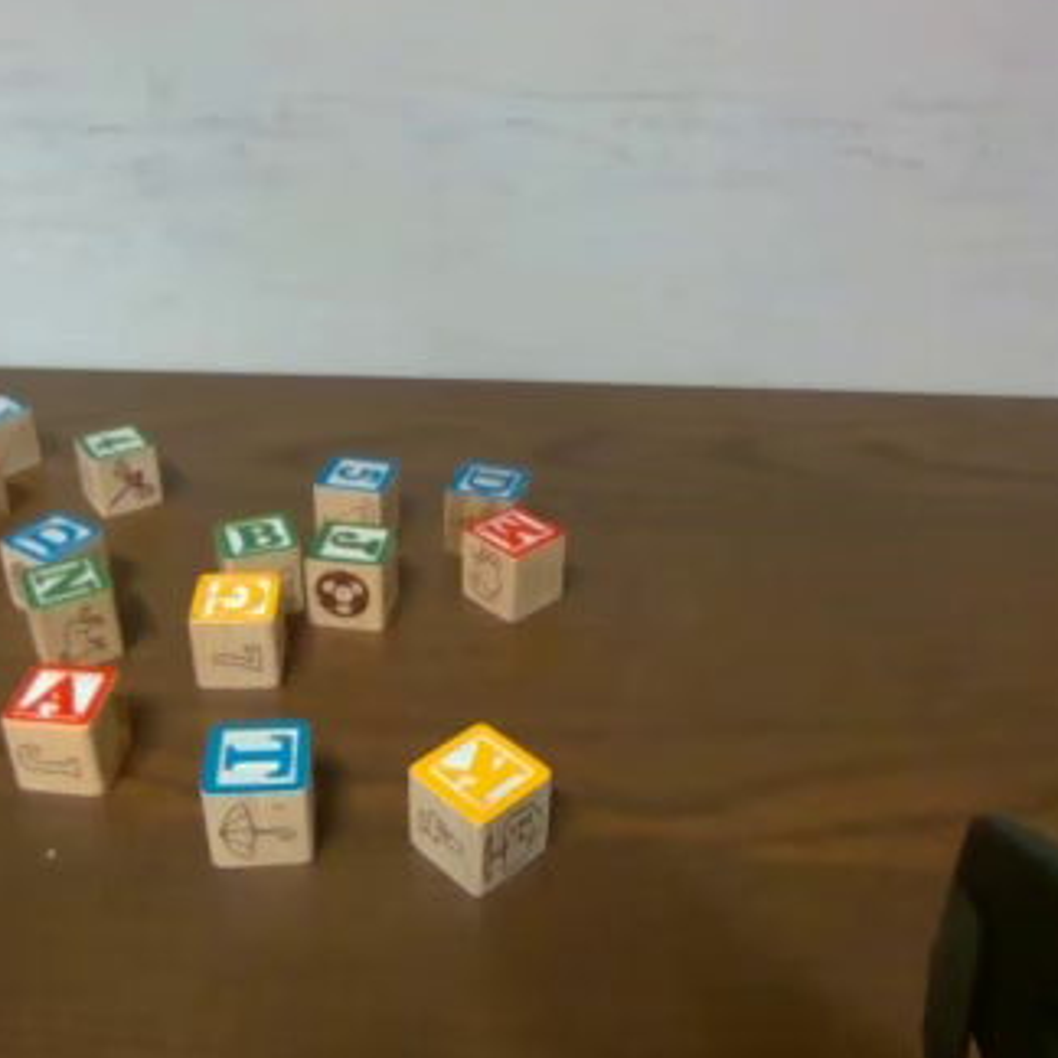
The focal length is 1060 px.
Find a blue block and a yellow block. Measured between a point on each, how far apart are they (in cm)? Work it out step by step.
Blue block: at (256, 775), depth ≈ 30.3 cm
Yellow block: at (481, 801), depth ≈ 29.3 cm
Offset in the image plane ≈ 6.4 cm
Depth offset = 30.3 − 29.3 = 1.0 cm
Distance = √(offset in the image plane² + depth offset²) = √(6.4² + 1.0²) = 6.5 cm
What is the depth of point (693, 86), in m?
0.53
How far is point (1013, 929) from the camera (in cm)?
8.4
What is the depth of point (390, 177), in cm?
56.9
